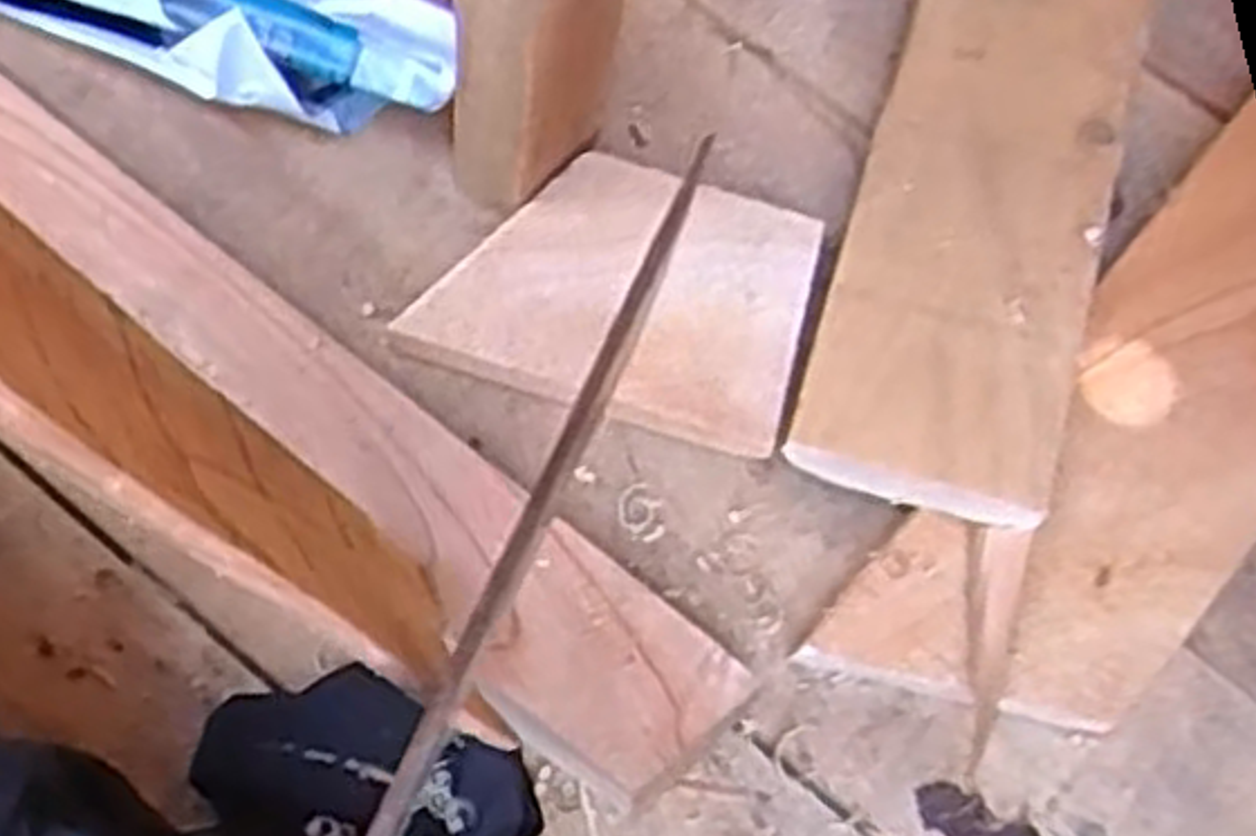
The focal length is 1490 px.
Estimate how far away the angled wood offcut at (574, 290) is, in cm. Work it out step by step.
Endpoints: (390, 320), (779, 437)
Physical size ≈ 14.5 cm
Apparent size = √((779 - 390)² + (437 - 320)²) = 406 px
Distance = focal length · physical size / apparent size = 1490 · 14.5 / 406 = 53.2 cm
